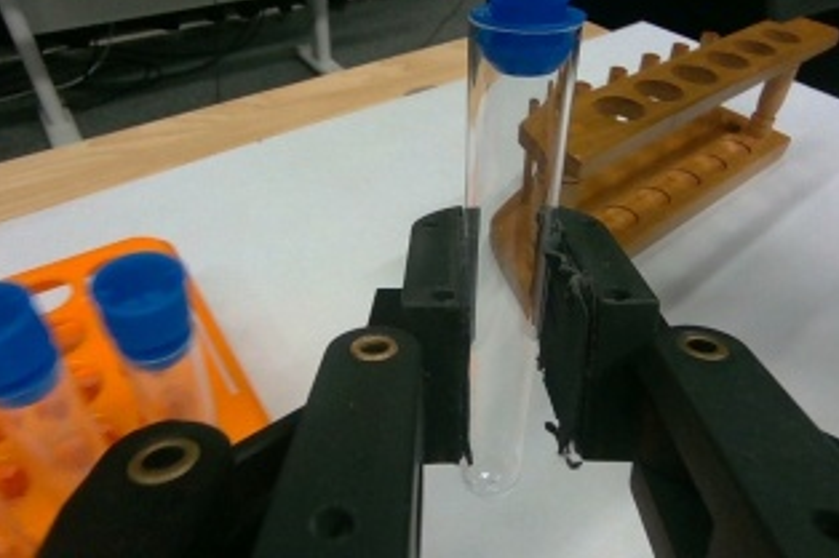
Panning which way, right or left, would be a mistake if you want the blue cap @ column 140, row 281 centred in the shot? Right
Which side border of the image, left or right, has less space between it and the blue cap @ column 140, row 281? Left
